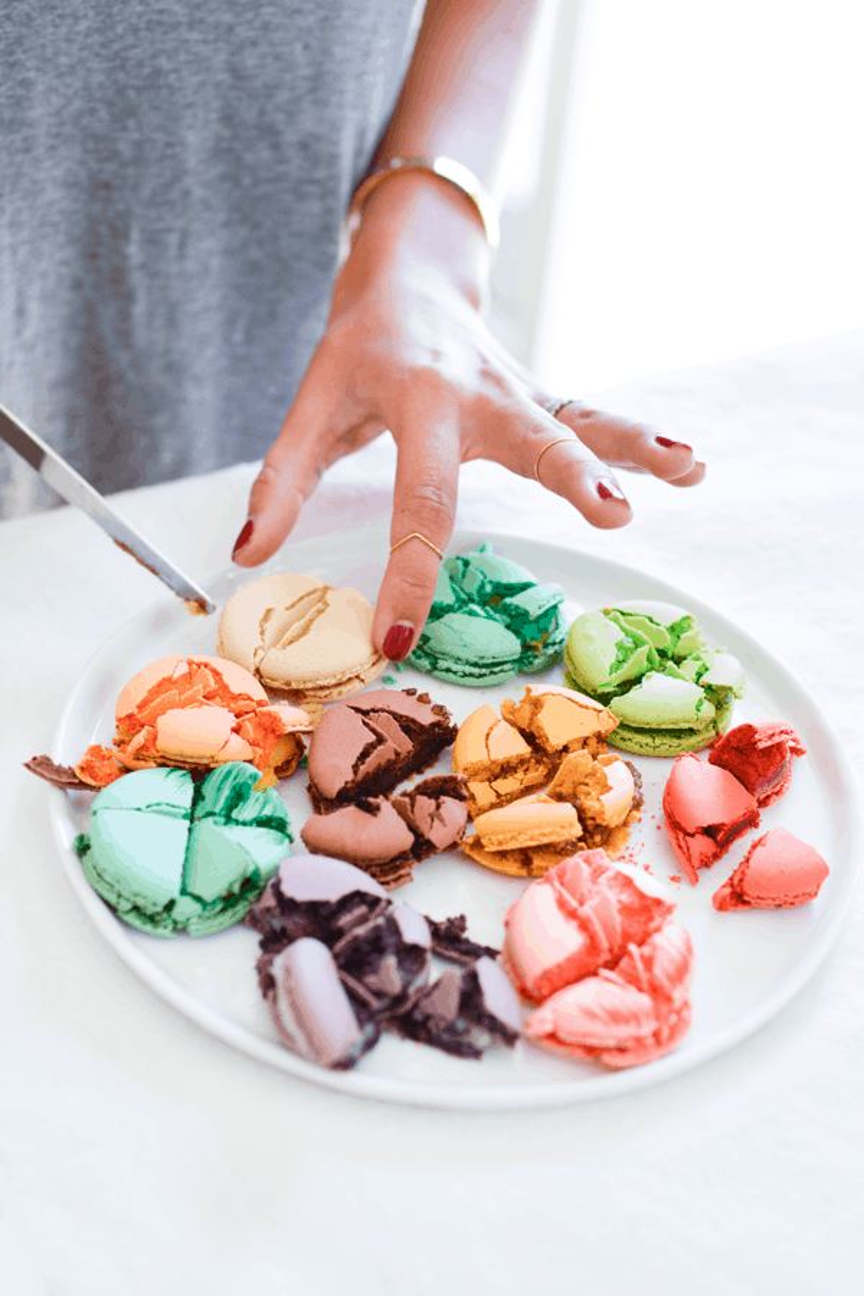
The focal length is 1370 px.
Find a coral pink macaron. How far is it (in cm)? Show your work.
Location: (579, 922)
Edge pixels: (504, 968), (653, 879)
Apparent size = √((653 - 504)² + (968 - 879)²) = 174 px
Actual size ≈ 3.8 cm
Depth = focal length × actual size / apparent size = 1370 × 3.8 / 174 = 29.9 cm
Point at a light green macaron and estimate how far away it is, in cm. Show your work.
Location: (653, 677)
Edge pixels: (573, 622), (727, 726)
Apparent size = √((727 - 573)² + (726 - 622)²) = 186 px
Actual size ≈ 5.0 cm
Depth = focal length × actual size / apparent size = 1370 × 5.0 / 186 = 36.8 cm
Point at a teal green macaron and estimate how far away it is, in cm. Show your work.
Location: (185, 848)
Edge pixels: (84, 869), (288, 825)
Apparent size = √((288 - 84)² + (869 - 825)²) = 209 px
Actual size ≈ 4.7 cm
Depth = focal length × actual size / apparent size = 1370 × 4.7 / 209 = 30.8 cm
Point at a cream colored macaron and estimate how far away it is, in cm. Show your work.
Location: (301, 637)
Edge pixels: (222, 612), (386, 663)
Apparent size = √((386 - 222)² + (663 - 612)²) = 172 px
Actual size ≈ 4.6 cm
Depth = focal length × actual size / apparent size = 1370 × 4.6 / 172 = 36.6 cm
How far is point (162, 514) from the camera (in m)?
0.438
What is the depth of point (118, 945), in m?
0.291
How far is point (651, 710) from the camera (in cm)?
35.5
